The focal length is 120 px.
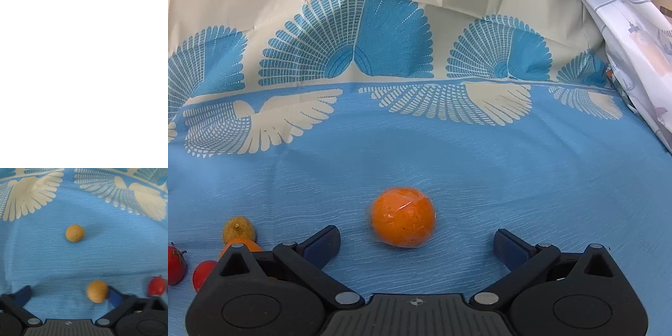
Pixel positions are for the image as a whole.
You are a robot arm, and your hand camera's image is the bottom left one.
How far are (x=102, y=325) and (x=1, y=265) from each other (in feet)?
0.548

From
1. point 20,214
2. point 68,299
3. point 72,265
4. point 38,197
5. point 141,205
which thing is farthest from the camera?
point 141,205

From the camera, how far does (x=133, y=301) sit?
8.4 cm

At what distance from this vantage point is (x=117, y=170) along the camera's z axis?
0.769 ft

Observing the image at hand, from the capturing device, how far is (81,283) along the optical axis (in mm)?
152

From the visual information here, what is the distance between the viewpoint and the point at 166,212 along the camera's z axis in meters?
0.248

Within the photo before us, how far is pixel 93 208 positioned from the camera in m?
0.211

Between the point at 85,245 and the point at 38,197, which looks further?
the point at 38,197

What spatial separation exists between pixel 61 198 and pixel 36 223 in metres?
0.074

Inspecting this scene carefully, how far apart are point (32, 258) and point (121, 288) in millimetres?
132

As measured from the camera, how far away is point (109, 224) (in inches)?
7.82

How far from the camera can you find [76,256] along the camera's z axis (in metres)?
0.168

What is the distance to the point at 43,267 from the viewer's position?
15.6cm

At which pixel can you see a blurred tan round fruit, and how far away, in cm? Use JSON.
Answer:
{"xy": [97, 291], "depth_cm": 13.2}

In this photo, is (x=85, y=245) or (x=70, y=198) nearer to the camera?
(x=85, y=245)

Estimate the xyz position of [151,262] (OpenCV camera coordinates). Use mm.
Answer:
(115, 16, 177)

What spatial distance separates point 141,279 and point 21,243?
0.194 m

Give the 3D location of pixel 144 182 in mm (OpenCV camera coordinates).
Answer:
(174, -194, 259)
